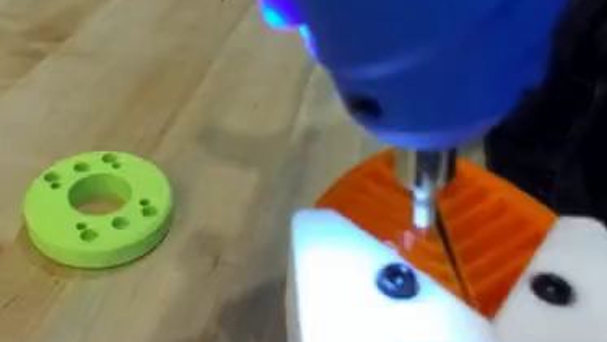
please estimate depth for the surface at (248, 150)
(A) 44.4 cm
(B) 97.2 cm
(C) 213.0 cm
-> A
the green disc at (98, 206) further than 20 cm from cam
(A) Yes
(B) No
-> A
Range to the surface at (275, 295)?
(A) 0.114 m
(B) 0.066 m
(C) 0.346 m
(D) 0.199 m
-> C
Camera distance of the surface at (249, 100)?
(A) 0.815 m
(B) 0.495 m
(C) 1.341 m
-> B
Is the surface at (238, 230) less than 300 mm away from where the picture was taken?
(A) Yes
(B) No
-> B
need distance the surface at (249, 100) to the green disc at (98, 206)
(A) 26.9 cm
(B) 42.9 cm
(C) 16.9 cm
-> C
